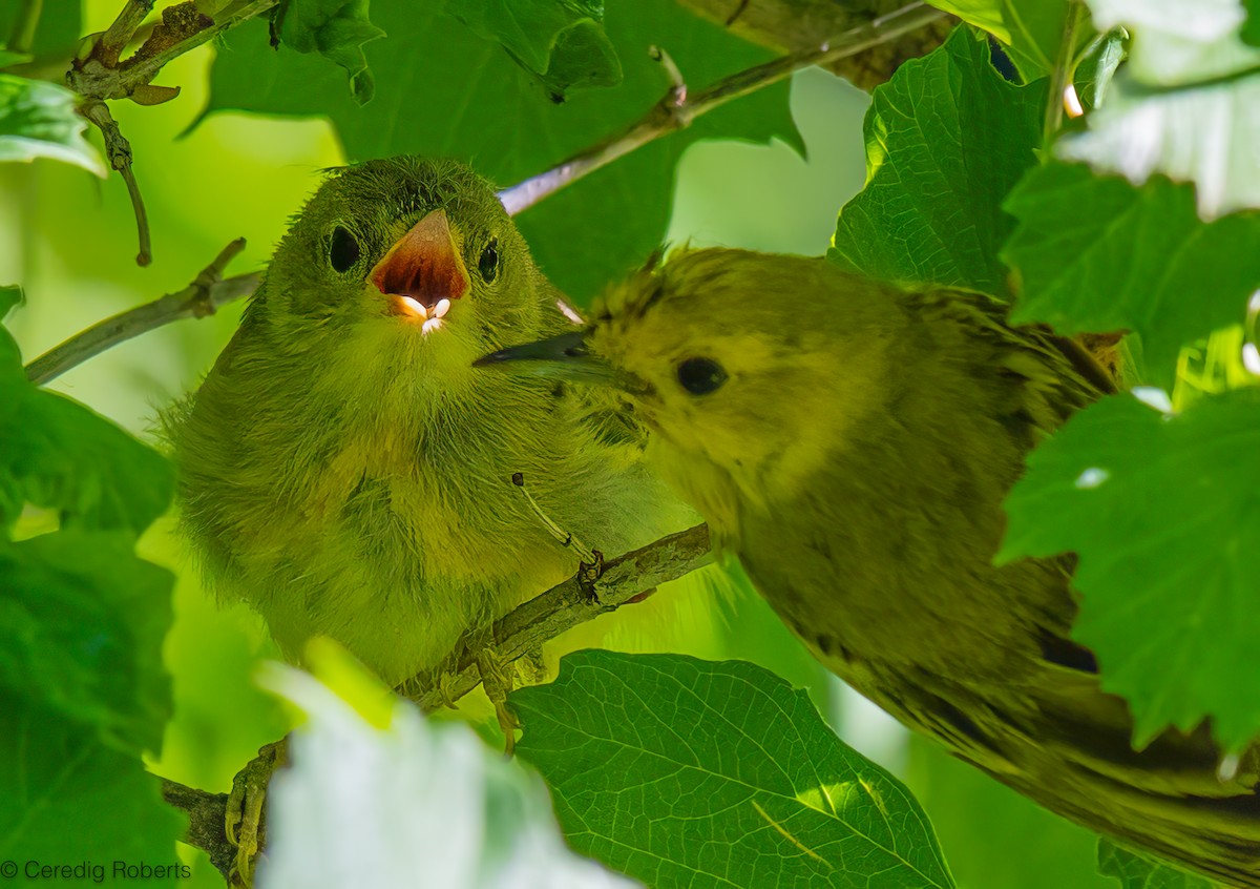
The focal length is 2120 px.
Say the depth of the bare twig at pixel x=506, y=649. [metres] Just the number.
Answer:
0.28
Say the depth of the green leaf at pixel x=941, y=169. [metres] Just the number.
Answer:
0.27
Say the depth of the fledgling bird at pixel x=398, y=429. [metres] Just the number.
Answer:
0.31
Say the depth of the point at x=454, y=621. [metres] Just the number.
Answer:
0.31
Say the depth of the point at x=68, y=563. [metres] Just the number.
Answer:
0.21
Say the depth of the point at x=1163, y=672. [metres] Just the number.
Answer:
0.18
